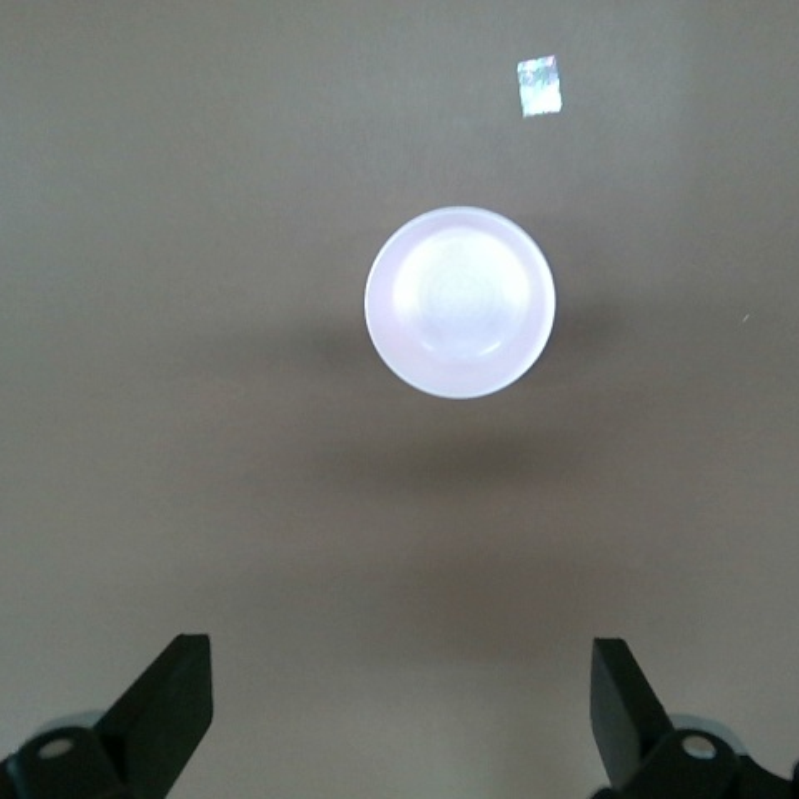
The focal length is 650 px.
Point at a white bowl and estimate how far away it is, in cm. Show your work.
Location: (460, 287)
Opposite edges: (365, 302), (555, 302)
Apparent size = 555 - 365 = 190 px
True size: about 12.5 cm
Depth = focal length * true size / apparent size = 650 * 12.5 / 190 = 42.8 cm
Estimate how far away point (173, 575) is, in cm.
52.5
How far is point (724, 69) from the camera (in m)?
0.394
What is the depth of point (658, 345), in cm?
45.1
